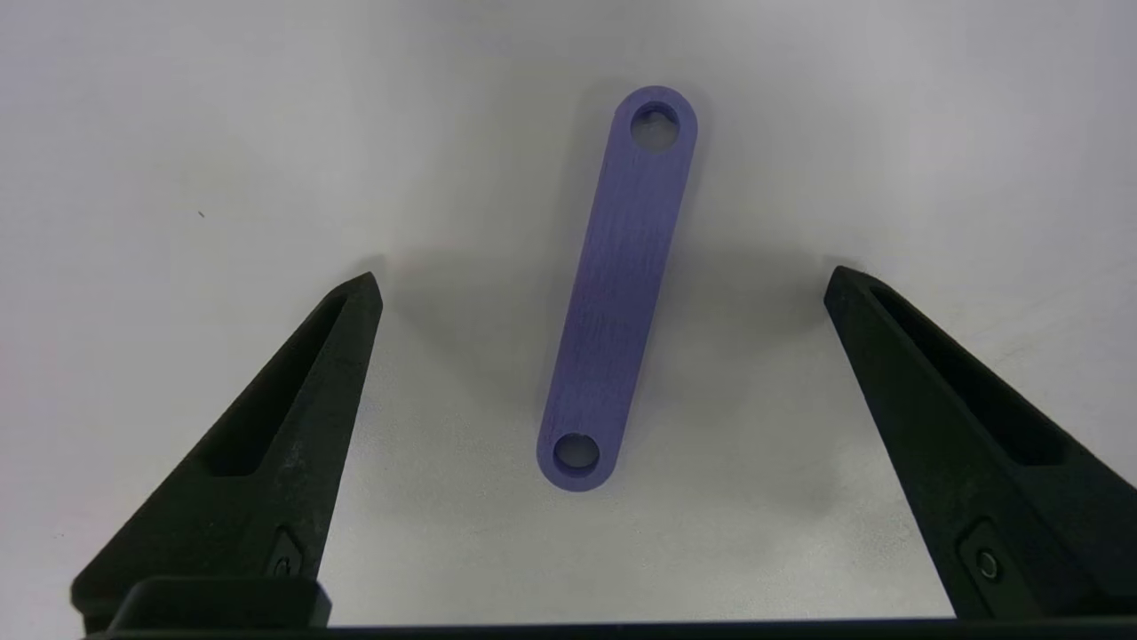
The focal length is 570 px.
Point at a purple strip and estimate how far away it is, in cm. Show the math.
Location: (641, 185)
Opposite edges: (569, 490), (664, 87)
Span in pixels = sqrt((664 - 569)**2 + (490 - 87)**2) = 414 px
Actual span ~ 8.8 cm
Depth = focal length * actual span / span in pixels = 570 * 8.8 / 414 = 12.1 cm
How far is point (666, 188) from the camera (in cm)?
11.9
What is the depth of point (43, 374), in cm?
13.9
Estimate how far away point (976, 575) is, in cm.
7.7
